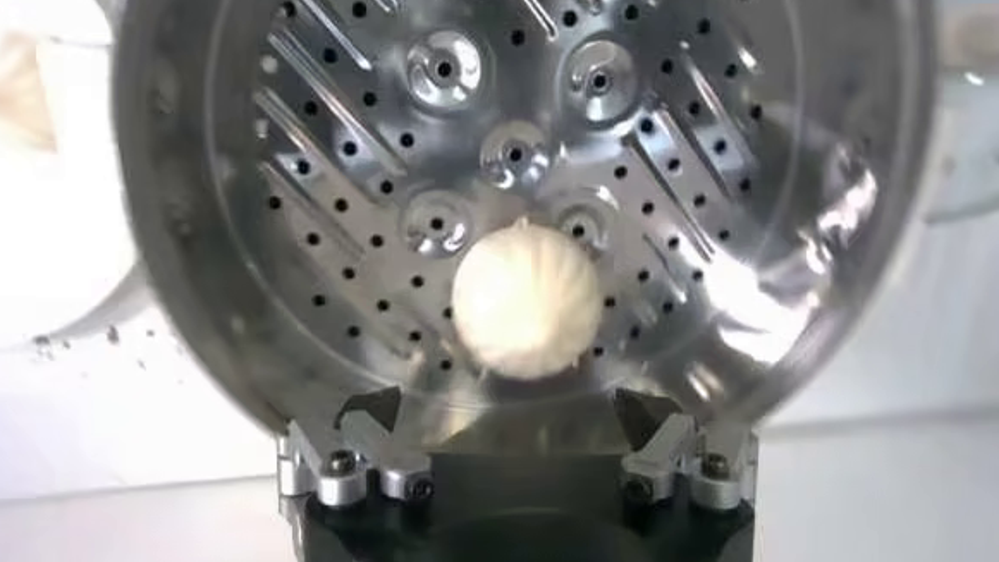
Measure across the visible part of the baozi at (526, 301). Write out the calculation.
Physical size ≈ 7.8 cm
Edge pixels: (458, 267), (596, 336)
Apparent size = sqrt((596 - 458)^2 + (336 - 267)^2) = 154 px
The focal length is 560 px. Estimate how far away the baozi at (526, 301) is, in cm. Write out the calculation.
Depth = focal length * physical size / apparent size = 560 * 7.8 / 154 = 28.4 cm
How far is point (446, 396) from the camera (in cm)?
31.9
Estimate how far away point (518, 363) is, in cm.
27.6
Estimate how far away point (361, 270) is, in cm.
29.0
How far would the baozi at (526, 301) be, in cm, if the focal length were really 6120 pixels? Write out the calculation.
Depth = focal length * physical size / apparent size = 6120 * 7.8 / 154 = 310.0 cm
